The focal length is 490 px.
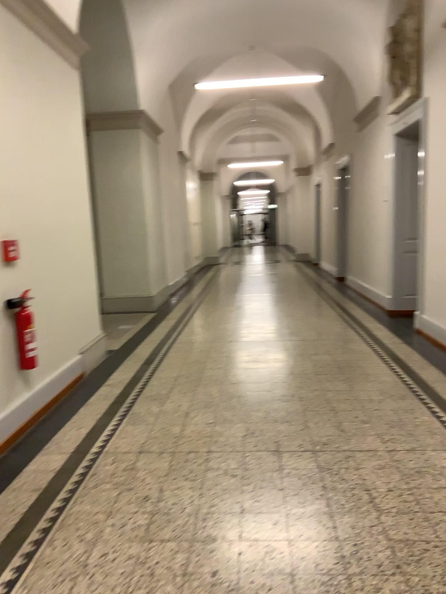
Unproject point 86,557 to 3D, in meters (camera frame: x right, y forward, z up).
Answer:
(-0.54, 1.96, -1.06)

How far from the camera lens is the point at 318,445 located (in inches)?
112

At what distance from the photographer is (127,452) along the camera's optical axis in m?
2.85

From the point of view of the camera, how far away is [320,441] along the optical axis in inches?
114

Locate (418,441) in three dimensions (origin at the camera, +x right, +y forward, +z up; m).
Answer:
(1.14, 2.87, -0.88)

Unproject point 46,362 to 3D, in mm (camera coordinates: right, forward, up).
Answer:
(-1304, 3662, -532)

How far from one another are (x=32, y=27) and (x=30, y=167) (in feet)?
3.59

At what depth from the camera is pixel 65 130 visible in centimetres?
422

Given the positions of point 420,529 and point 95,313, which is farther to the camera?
point 95,313

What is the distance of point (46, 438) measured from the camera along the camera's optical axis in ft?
10.0

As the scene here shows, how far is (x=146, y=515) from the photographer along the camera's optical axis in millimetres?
2230

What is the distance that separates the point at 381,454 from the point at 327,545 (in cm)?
87

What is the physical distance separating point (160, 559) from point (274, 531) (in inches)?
19.0

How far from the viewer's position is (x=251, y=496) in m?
2.34

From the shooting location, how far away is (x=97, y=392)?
3.87 m

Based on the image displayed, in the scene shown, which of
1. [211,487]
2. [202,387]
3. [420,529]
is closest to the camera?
[420,529]

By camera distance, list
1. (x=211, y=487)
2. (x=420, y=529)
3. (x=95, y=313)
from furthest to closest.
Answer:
(x=95, y=313) → (x=211, y=487) → (x=420, y=529)

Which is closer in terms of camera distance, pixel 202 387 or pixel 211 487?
pixel 211 487

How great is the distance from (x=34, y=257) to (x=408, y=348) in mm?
3524

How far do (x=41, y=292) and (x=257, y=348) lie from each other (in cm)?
223

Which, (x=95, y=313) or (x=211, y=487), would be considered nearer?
(x=211, y=487)

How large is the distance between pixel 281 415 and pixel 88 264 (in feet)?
8.26

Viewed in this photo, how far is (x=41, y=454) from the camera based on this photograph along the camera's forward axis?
9.34 feet
